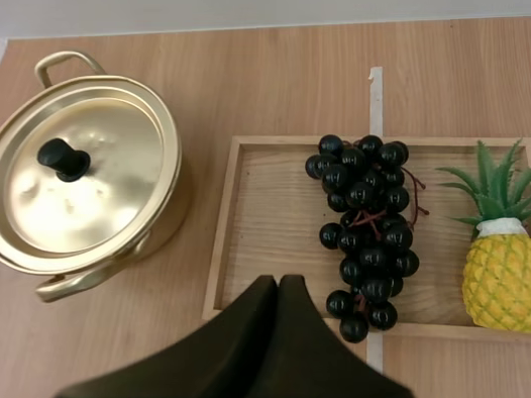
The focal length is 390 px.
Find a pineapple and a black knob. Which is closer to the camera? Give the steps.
Pineapple: at (508, 287), depth ≈ 24.3 cm
Black knob: at (71, 162), depth ≈ 28.8 cm
Comparison: 24.3 < 28.8
Answer: pineapple
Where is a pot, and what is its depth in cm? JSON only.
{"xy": [95, 179], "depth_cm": 29.7}
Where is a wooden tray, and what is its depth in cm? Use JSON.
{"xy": [275, 211], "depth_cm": 34.2}
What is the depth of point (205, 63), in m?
0.424
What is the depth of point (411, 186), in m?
0.334
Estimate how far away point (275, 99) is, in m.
0.395
